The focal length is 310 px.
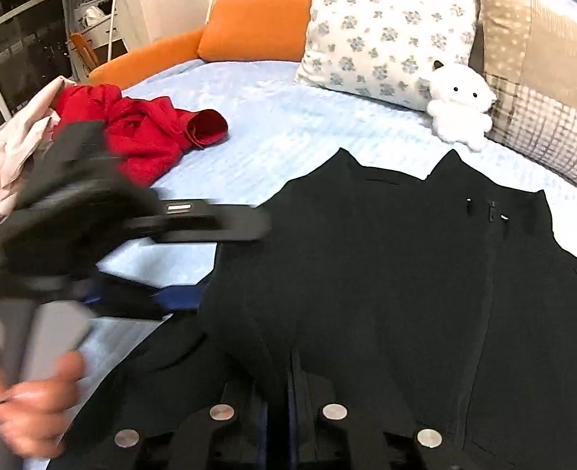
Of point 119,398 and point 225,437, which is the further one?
point 119,398

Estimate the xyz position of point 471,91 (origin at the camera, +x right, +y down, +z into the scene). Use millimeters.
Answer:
(341, -281, 453)

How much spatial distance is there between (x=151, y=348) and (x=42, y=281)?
13.6cm

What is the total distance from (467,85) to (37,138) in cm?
77.0

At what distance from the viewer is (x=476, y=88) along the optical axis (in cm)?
45.1

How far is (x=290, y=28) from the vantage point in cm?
75.9

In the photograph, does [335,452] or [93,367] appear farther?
[93,367]

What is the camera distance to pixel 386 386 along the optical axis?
0.641 feet

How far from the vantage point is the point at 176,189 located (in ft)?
1.45

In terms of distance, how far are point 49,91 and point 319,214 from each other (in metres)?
0.62

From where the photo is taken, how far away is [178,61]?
952mm

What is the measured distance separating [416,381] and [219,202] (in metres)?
0.33

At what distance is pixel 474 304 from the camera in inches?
9.59

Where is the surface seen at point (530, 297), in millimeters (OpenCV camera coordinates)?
(257, 56, 241)

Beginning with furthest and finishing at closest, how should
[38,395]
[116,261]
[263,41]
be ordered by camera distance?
[263,41], [116,261], [38,395]

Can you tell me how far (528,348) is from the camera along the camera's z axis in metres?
0.20

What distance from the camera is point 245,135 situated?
0.54 meters

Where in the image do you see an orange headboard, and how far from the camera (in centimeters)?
(250, 39), 84.6 centimeters
